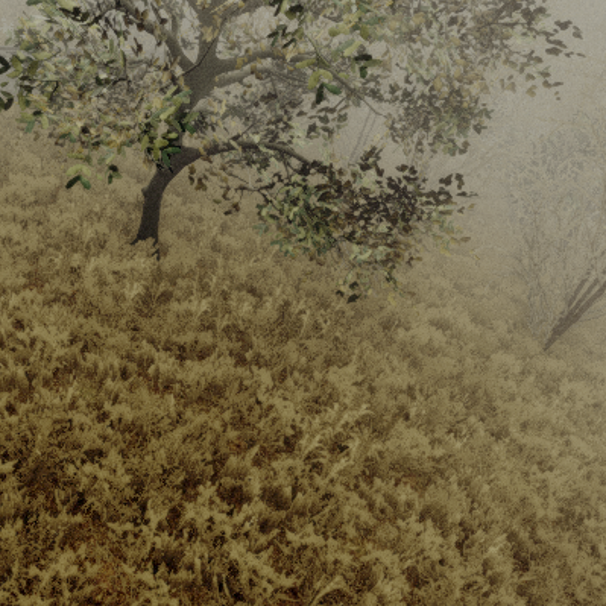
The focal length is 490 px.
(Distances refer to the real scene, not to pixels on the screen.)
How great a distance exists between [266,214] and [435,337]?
12.2 feet

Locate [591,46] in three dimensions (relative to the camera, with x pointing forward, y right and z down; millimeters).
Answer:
(16155, 9044, -8244)

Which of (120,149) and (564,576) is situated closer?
(120,149)

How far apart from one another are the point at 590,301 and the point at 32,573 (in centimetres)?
978

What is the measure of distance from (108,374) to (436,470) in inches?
174

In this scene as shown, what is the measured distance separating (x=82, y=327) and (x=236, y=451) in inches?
95.9

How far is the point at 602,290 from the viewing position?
959 centimetres

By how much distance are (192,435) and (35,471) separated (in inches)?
62.8

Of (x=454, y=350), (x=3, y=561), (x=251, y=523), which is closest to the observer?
(x=3, y=561)

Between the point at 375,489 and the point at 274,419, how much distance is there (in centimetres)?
141

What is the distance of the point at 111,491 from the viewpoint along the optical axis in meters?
4.46

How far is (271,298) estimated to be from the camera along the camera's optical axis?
25.7ft

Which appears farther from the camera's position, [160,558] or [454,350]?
[454,350]

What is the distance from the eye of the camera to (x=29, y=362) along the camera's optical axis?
533 cm

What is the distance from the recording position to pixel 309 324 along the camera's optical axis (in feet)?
26.1

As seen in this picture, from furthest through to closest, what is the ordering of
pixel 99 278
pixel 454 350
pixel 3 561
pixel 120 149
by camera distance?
pixel 454 350
pixel 99 278
pixel 120 149
pixel 3 561

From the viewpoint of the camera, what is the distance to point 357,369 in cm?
755

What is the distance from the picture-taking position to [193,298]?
7.20 meters

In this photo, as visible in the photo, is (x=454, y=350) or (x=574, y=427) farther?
(x=454, y=350)

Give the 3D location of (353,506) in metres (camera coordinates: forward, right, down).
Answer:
(5.25, 0.46, 2.05)

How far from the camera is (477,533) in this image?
229 inches

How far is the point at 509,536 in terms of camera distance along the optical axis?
6.25 metres

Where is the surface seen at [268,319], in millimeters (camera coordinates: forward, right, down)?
(7852, -607, 240)
